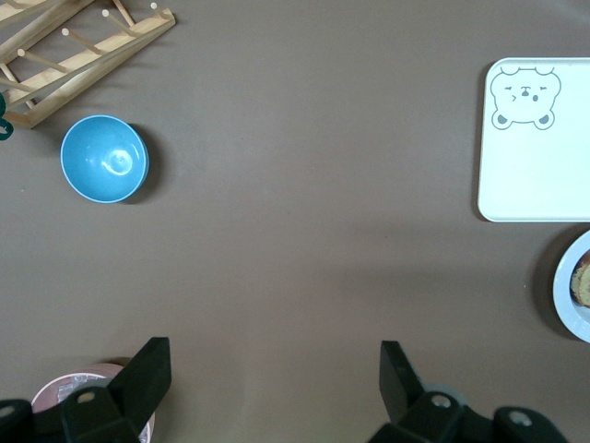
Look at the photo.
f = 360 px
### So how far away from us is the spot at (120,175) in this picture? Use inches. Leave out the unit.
23.3

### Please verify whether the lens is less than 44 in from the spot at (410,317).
Yes

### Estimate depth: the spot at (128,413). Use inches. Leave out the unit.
4.6

